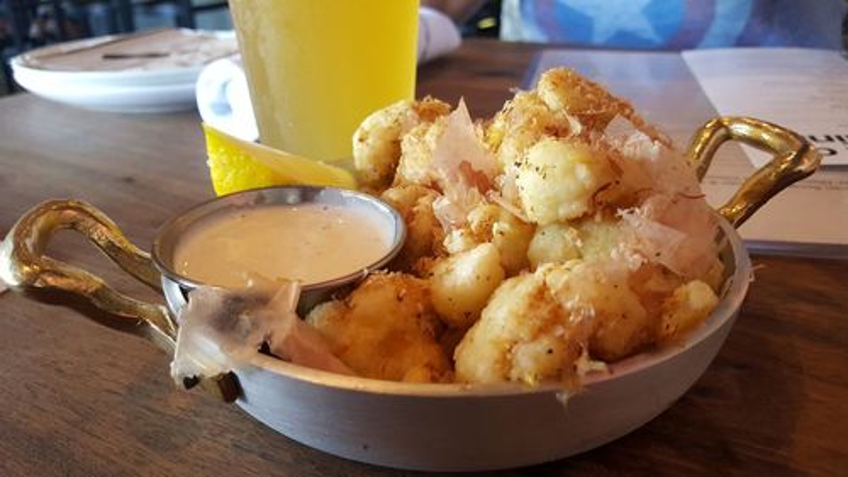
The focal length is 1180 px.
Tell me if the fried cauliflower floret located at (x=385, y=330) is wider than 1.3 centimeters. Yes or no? Yes
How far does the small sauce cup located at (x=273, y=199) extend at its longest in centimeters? around 7.0 centimeters
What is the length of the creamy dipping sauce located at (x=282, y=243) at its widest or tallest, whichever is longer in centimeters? Somewhere around 6.0 centimeters.
